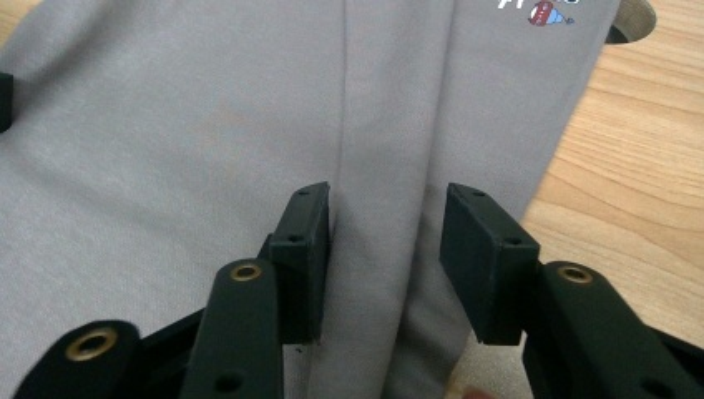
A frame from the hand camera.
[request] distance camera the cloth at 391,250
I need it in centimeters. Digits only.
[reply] 9.3
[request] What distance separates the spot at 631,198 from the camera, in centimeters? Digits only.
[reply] 11.9
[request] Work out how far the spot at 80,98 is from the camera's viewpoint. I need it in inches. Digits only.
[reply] 5.6
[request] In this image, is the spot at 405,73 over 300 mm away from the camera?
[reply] No
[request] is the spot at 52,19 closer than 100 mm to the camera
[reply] No
